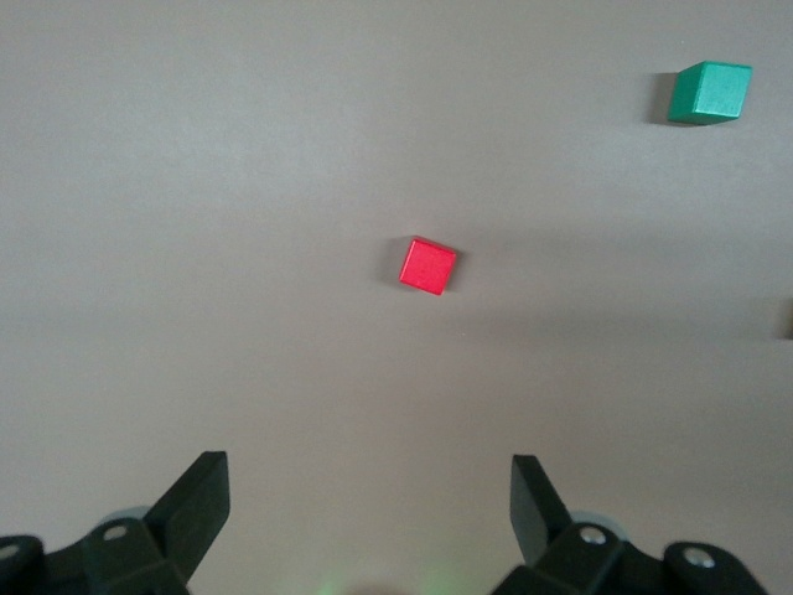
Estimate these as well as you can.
[request] Tell me the gap between the fingertips and the red block at pixel (x=428, y=265). I need it in cm. Return JSON.
[reply] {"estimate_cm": 37.7}
